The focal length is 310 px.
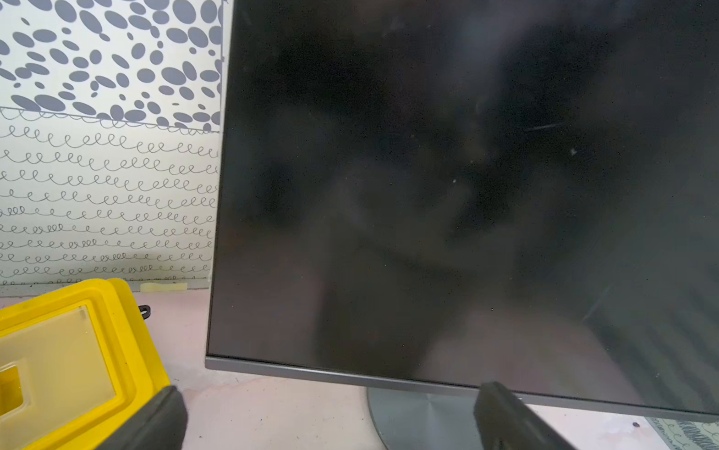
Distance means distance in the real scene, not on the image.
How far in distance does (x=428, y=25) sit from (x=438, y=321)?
193 millimetres

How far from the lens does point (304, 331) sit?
240mm

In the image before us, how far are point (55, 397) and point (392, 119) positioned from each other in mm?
306

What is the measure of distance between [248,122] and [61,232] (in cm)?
45.8

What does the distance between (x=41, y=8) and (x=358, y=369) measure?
1.417ft

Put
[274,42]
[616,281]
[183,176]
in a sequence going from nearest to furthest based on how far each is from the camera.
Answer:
[274,42], [616,281], [183,176]

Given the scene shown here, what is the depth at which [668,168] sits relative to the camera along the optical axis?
0.189m

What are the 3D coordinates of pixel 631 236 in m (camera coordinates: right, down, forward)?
(0.175, 0.007, 0.217)

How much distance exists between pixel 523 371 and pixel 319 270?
236 mm

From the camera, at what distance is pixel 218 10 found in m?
0.312

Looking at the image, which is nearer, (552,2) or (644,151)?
(552,2)

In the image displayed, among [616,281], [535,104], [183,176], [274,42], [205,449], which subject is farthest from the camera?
[183,176]

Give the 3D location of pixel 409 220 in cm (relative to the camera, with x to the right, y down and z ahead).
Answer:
(2.9, -0.3, 18.9)

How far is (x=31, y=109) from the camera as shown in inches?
12.10

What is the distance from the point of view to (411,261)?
0.684 ft

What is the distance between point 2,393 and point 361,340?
27.4cm

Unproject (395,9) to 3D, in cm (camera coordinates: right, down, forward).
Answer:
(1.4, -8.1, 12.7)

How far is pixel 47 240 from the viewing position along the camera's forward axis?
1.322ft

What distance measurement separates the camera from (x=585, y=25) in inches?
5.50

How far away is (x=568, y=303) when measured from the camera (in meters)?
0.254

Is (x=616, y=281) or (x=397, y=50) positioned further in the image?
(x=616, y=281)

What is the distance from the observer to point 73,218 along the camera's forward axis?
1.302 feet
